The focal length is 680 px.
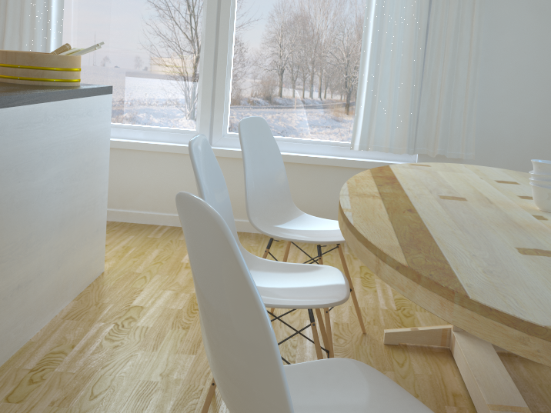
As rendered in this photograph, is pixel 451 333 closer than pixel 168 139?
Yes

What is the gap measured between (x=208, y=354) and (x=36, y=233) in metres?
1.56

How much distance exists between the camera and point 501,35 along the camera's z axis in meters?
4.17

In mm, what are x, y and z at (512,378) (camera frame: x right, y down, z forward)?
(915, 659, 2644)

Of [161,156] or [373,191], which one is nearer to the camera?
[373,191]

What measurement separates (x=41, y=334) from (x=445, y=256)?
1.84 metres

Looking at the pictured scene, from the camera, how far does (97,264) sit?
3468 mm

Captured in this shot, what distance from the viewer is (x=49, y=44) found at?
14.2 ft

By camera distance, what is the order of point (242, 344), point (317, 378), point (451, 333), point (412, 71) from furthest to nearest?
point (412, 71) → point (451, 333) → point (317, 378) → point (242, 344)

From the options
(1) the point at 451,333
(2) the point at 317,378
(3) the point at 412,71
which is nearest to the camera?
(2) the point at 317,378

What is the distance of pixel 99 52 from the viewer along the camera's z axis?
4.48 meters

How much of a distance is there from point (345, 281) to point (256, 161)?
86 cm

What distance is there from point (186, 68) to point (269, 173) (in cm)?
181

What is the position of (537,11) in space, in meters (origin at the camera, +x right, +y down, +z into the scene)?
(1.65, -1.23, 4.12)

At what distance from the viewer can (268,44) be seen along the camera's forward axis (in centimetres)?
439

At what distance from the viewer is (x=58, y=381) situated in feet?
7.95

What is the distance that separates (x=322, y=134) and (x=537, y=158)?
1.41 m

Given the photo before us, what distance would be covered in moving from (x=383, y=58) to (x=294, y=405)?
3.10 meters

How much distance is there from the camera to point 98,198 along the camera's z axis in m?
3.36

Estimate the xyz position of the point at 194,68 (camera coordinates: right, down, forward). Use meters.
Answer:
(-0.53, -0.91, 4.46)

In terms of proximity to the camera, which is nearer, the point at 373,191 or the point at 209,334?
the point at 209,334

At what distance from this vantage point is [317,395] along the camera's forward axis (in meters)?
1.46

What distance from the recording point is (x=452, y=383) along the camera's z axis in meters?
2.57
